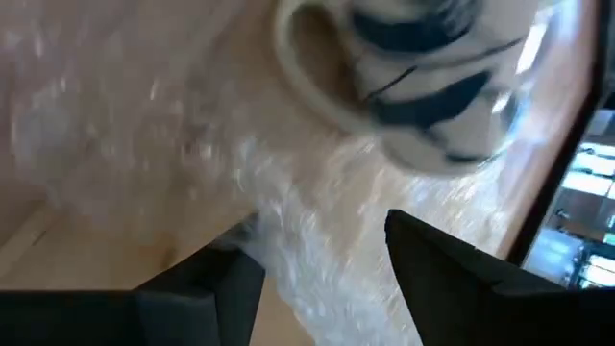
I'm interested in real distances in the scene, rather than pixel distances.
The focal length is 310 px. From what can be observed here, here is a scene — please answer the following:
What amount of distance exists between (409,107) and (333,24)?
0.176 ft

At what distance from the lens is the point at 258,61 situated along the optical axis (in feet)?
0.417

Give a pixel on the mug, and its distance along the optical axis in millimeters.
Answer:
(413,86), 122 millimeters

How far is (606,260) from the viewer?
2.740 metres

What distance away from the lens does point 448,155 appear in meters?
0.141

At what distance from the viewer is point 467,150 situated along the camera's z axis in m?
0.138

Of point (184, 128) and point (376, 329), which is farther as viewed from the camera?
point (376, 329)

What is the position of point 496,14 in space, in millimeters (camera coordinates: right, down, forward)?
(64, -53, 103)

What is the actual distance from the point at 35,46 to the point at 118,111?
2.6 cm

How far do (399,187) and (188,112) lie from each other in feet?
0.510

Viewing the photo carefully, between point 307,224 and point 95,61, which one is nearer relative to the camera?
point 95,61

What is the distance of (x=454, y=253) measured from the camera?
73mm

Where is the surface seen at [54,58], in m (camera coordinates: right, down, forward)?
(-0.071, -0.033, 0.087)

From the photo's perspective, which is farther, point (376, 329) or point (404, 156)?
point (376, 329)

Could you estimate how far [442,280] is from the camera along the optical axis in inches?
2.81

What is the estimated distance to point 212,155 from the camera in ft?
0.412

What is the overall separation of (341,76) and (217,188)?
3.19 inches

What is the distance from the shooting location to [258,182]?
5.65 inches
